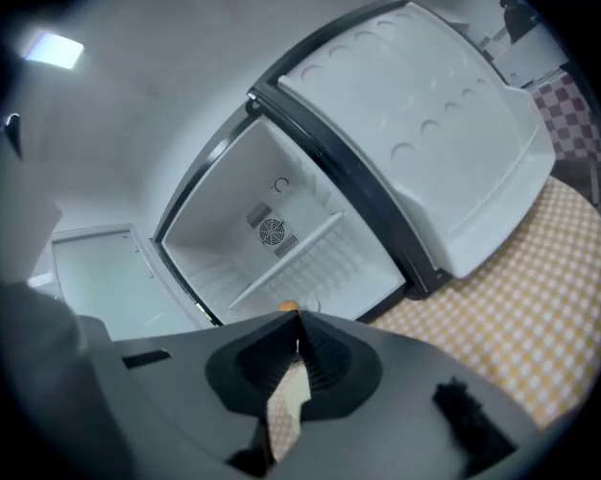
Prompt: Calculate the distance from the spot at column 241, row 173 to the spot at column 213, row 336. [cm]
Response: Around 33.0 centimetres, point to point.

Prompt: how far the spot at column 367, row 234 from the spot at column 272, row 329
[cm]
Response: approx 23.1 centimetres

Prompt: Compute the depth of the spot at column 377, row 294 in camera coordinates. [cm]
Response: About 25.8 centimetres from the camera.

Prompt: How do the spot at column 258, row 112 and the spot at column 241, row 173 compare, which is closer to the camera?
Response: The spot at column 258, row 112 is in front.

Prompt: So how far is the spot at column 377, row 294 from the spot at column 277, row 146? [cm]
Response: Somewhere around 35.6 centimetres.

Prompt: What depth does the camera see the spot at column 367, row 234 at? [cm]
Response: Around 25.1 centimetres.

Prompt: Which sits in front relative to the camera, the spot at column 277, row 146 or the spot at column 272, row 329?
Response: It's the spot at column 272, row 329.

